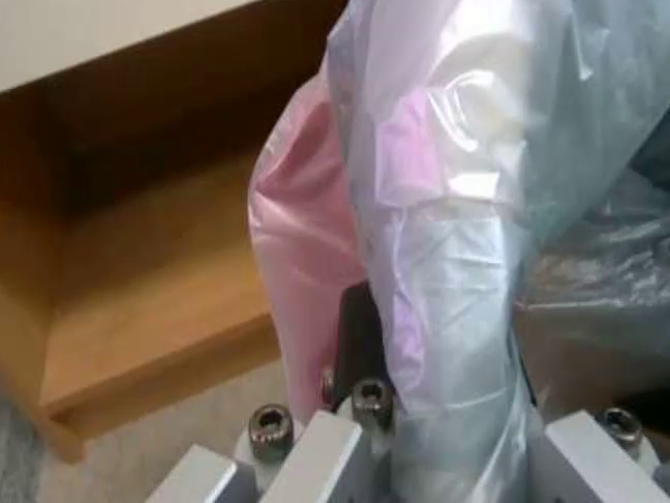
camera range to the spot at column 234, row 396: 50.9cm
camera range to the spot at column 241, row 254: 51.5cm
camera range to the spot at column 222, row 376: 51.3cm
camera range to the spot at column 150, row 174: 61.6cm
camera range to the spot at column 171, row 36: 62.5cm
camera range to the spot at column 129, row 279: 52.3cm
